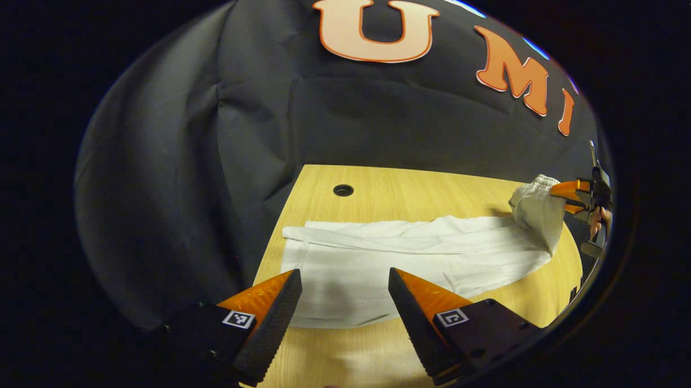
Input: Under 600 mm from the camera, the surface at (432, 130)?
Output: yes
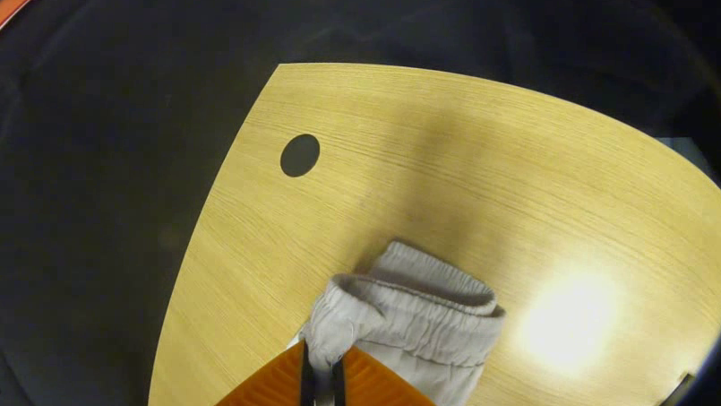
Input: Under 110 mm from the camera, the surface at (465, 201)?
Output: no
